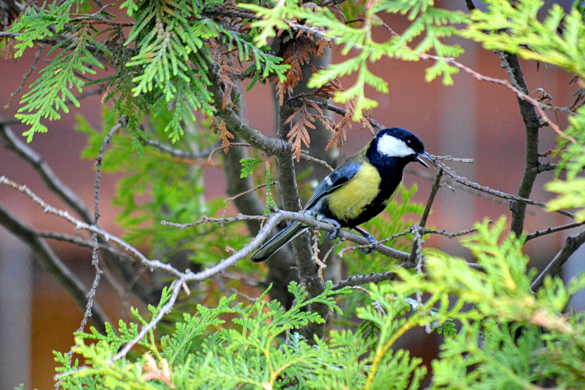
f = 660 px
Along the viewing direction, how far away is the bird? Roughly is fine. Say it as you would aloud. four hundred fifteen millimetres
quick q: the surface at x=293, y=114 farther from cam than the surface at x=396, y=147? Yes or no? no
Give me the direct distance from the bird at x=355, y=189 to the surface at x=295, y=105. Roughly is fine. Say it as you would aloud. one hundred two millimetres
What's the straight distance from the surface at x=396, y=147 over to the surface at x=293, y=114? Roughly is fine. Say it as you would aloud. one hundred eleven millimetres
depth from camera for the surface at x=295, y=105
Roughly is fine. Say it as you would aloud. three hundred twenty-nine millimetres
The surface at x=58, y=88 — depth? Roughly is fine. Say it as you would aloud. two hundred ninety-two millimetres
